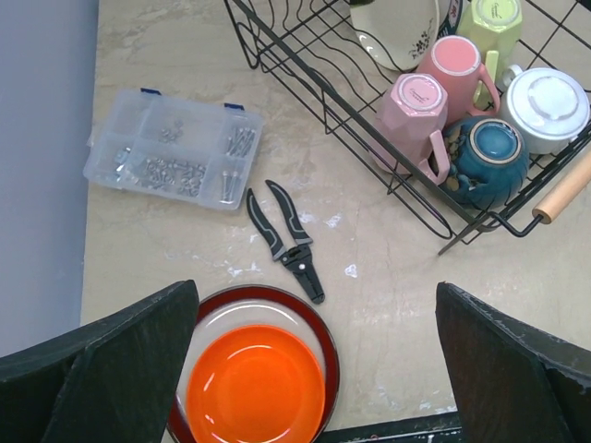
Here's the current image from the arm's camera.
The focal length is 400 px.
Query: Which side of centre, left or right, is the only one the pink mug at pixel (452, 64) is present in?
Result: Right.
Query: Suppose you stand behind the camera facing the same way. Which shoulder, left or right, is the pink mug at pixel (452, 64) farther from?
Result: Left.
